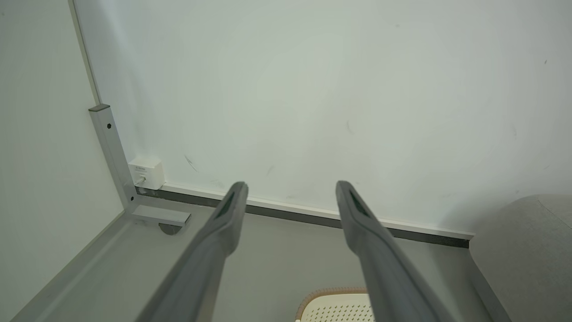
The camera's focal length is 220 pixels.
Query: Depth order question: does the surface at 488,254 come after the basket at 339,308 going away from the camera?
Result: yes
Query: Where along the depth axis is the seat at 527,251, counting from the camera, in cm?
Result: roughly 45.0 cm
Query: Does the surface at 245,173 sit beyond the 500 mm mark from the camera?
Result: yes
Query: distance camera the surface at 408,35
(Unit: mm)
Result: roughly 467 mm
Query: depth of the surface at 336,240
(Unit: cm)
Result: roughly 73.3 cm
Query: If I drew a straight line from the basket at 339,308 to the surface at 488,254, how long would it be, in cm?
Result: roughly 43.9 cm
